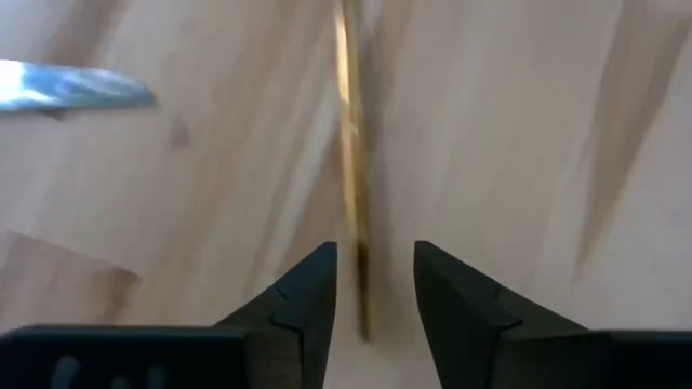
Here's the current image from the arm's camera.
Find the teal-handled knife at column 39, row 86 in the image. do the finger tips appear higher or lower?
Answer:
Lower.
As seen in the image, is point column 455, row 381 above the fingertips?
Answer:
No.
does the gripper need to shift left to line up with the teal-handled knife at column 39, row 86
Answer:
Yes.
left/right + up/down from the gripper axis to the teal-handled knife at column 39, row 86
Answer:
Left: 11.6 centimeters / up: 5.1 centimeters.
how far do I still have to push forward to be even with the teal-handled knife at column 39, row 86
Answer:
Roughly 2.8 centimeters.
